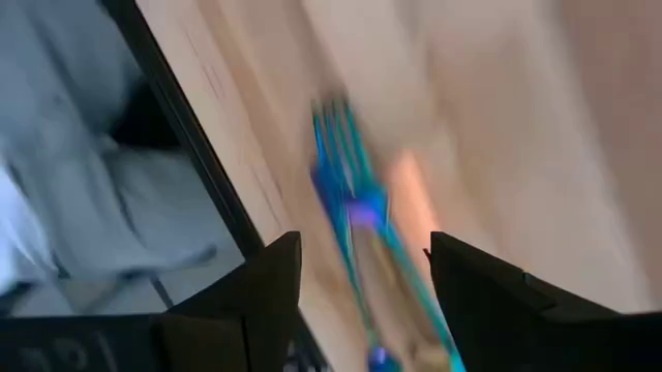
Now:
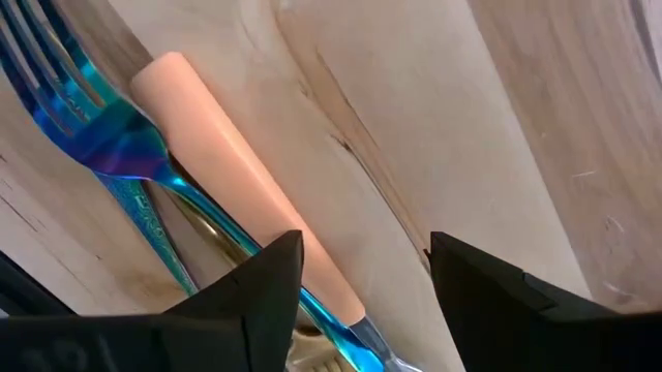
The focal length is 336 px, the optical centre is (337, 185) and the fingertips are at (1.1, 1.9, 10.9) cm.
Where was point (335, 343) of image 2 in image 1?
[447, 352]
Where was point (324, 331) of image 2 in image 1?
[440, 340]
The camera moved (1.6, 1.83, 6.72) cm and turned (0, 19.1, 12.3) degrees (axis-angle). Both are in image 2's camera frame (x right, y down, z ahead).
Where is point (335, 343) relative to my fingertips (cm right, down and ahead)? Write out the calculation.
In image 1: (447, 352)
Lens distortion: small, but there's too little parallax to triangulate reliably
Estimated depth ≈ 13.4 cm
Right of the camera = (x - centre x) · depth / focal length = (335 - 337) · 13.4 / 336 = -0.1 cm
Down from the camera = (y - centre y) · depth / focal length = (343 - 185) · 13.4 / 336 = 6.3 cm
Offset = (right, down, depth) - fingertips = (-0.1, 6.3, 13.4) - (1.1, 1.9, 10.9) = (-1.2, 4.4, 2.5) cm
Is that point where the fingertips would close? no
